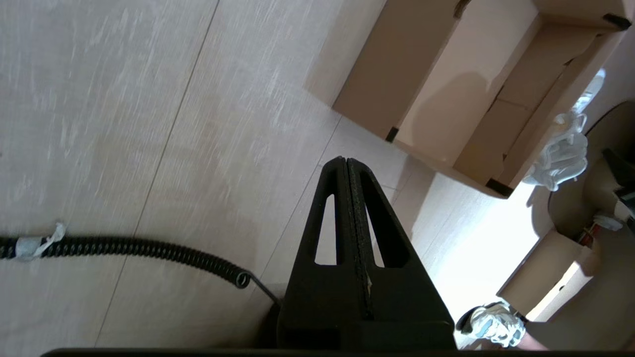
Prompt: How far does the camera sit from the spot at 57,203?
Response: 334 millimeters

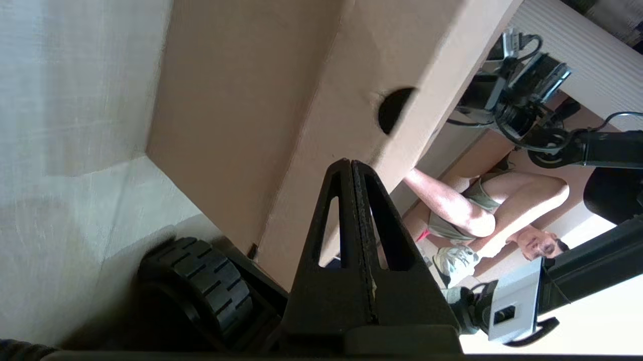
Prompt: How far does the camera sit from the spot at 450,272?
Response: 1163 millimeters

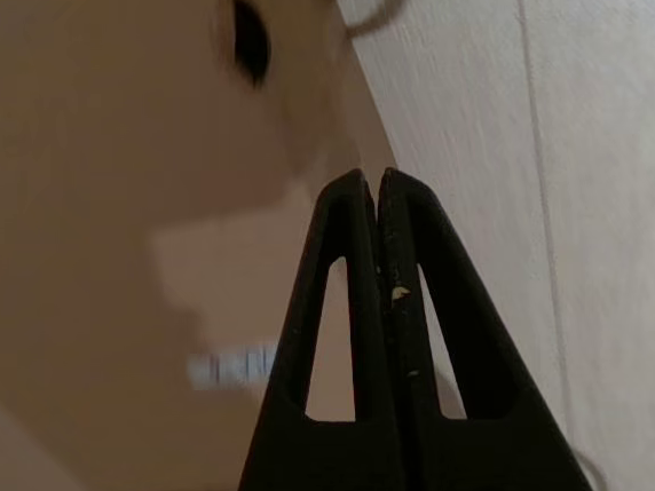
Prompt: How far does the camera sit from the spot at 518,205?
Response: 390 millimeters

